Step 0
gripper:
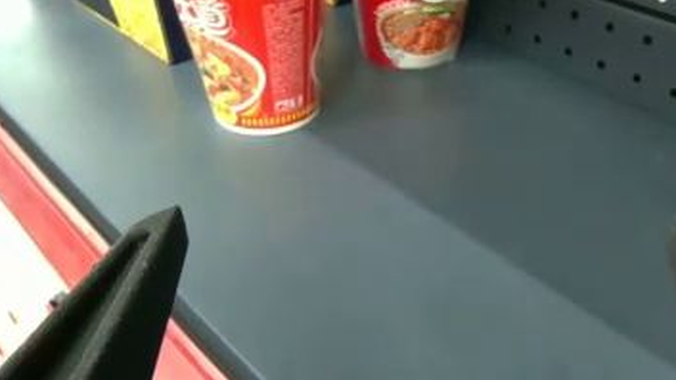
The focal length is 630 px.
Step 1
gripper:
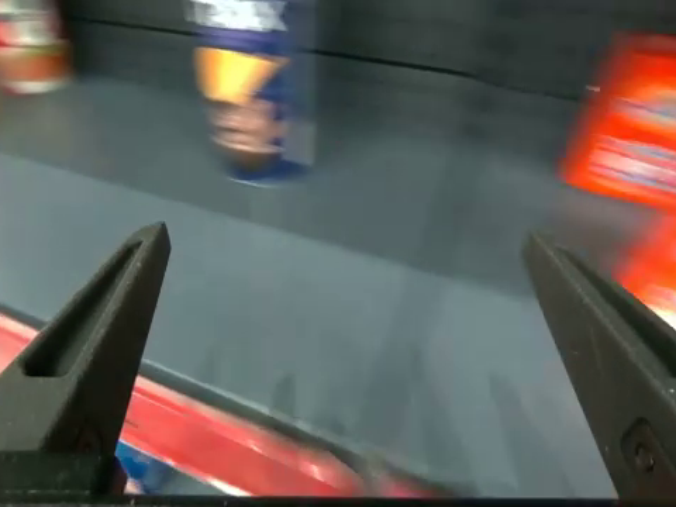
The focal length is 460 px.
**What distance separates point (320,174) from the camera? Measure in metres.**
0.353

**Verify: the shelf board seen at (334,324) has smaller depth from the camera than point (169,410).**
no

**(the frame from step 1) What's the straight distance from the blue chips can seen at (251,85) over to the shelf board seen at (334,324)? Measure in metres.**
0.162

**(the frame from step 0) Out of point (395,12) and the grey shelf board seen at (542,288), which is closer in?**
grey shelf board seen at (542,288)

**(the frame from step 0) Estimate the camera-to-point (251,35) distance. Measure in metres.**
0.321

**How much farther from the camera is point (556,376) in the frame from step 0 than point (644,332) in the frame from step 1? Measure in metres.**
0.137

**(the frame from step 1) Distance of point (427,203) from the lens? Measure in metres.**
0.334

